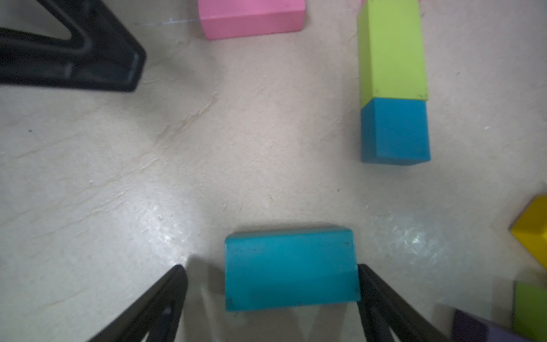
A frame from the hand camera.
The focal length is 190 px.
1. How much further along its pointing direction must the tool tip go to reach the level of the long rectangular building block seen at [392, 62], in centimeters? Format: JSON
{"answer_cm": 5.6}
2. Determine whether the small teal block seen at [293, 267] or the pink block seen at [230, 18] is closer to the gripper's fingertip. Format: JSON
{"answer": "small teal block"}
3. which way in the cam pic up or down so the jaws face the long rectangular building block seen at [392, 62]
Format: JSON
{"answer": "up"}
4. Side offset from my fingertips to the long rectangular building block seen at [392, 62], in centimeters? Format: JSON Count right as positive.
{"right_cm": 6.5}
